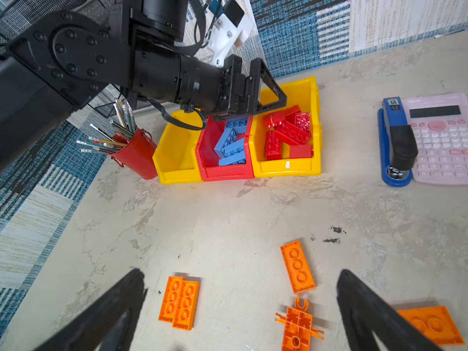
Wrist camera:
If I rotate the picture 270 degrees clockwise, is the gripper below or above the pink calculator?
Below

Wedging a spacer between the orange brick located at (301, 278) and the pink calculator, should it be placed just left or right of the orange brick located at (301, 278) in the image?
Right

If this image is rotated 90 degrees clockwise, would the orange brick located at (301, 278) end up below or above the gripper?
Below

